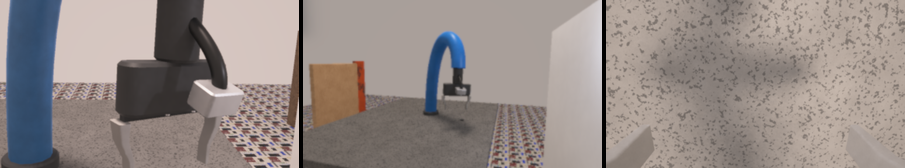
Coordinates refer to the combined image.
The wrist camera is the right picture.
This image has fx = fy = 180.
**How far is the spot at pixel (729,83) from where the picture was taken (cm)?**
17.1 cm

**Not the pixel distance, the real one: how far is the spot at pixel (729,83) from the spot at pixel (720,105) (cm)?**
2.3 cm

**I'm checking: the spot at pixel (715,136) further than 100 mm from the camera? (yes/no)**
yes

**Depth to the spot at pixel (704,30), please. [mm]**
156 mm

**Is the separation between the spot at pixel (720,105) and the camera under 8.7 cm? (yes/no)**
no

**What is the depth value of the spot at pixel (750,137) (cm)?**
18.9 cm

